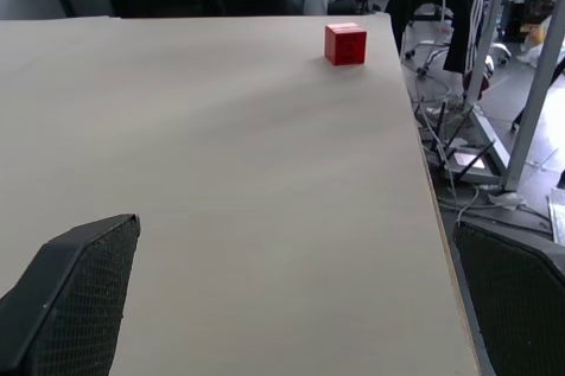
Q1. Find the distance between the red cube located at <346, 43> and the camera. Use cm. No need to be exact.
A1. 46 cm.

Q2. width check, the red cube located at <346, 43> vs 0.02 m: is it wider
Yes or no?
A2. yes

